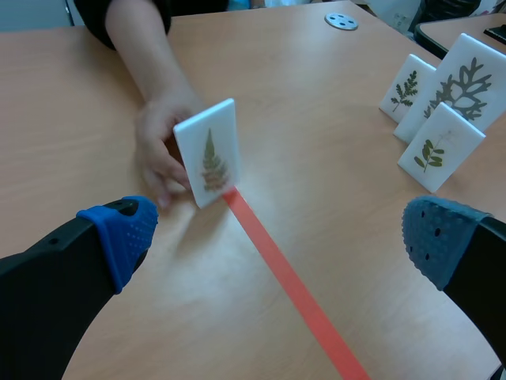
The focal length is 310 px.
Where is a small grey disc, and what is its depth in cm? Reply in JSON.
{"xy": [341, 19], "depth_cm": 67.7}
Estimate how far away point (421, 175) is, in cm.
40.4
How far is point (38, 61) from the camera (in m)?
0.43
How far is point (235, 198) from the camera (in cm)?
34.1
